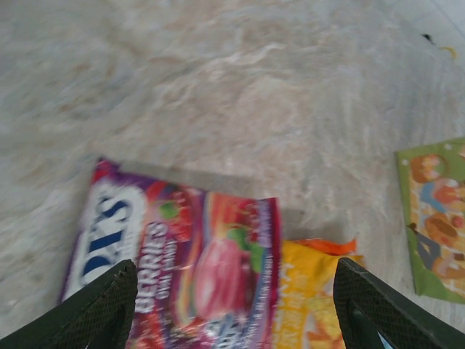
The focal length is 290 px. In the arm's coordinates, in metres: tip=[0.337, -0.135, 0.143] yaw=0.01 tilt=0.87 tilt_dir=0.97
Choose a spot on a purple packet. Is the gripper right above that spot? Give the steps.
Purple packet: at (166, 255)
Going straight down, the gripper lands at: (147, 256)
Offset right in the image ~ 0.012 m
Offset up in the image ~ 0.000 m
Image right, in the arm's axes = (cos(yaw), sin(yaw)) = (cos(0.01), sin(0.01)) = (1.000, 0.010)
Image up, in the arm's axes = (-sin(yaw), cos(yaw)) = (-0.010, 1.000)
Move = offset right * image right + offset up * image up = 0.012 * (1.000, 0.010) + 0.000 * (-0.010, 1.000) = (0.012, 0.000) m
Goal = tip + move = (0.337, -0.135) + (0.012, 0.000) = (0.349, -0.135) m
Length of the move = sqrt(0.012**2 + 0.000**2) = 0.012 m
Lined up (within 0.02 m)? 0.012 < 0.02, so yes
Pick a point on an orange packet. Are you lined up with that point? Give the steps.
Orange packet: at (313, 294)
Going straight down, the gripper lands at: (147, 256)
Offset right in the image ~ 0.126 m
Offset up in the image ~ -0.034 m
Image right, in the arm's axes = (cos(yaw), sin(yaw)) = (cos(0.01), sin(0.01)) = (1.000, 0.010)
Image up, in the arm's axes = (-sin(yaw), cos(yaw)) = (-0.010, 1.000)
Move = offset right * image right + offset up * image up = 0.126 * (1.000, 0.010) + (-0.034) * (-0.010, 1.000) = (0.126, -0.033) m
Goal = tip + move = (0.337, -0.135) + (0.126, -0.033) = (0.463, -0.168) m
Length of the move = sqrt(0.126**2 + (-0.033)**2) = 0.130 m
Lined up (within 0.02 m)? 0.130 >= 0.02, so no
